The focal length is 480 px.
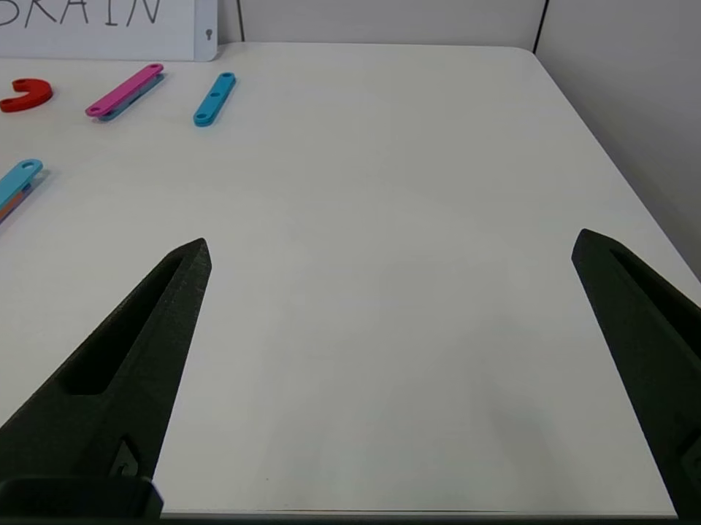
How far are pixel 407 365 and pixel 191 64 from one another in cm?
49.5

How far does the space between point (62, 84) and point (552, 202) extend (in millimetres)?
537

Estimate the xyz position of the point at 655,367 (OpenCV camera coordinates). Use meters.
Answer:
(0.059, 0.020, 0.090)

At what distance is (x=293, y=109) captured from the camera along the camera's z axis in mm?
496

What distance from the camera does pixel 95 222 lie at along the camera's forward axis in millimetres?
356

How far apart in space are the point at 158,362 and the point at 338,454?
0.485ft

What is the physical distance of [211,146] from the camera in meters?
0.439

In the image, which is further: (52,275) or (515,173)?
(515,173)

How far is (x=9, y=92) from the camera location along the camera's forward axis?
524mm

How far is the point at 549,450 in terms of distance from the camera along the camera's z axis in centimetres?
22.1

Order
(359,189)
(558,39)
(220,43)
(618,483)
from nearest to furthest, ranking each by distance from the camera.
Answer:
(618,483)
(359,189)
(558,39)
(220,43)

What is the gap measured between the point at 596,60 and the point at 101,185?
20.82 inches

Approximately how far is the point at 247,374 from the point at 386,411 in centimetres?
7.7

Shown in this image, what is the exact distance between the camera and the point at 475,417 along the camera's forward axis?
0.234 meters

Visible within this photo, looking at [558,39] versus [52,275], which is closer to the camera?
[52,275]

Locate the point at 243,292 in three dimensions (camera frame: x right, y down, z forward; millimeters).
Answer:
(-68, 19, 302)

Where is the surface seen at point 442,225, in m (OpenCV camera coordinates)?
(0.068, -0.027, 0.352)

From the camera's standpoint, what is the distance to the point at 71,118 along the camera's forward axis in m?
0.479

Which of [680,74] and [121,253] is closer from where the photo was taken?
[121,253]

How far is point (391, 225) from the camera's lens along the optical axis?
1.156ft

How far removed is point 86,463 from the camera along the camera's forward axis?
69 millimetres

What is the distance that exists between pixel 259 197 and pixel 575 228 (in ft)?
0.793

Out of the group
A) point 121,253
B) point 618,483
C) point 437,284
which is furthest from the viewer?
point 121,253
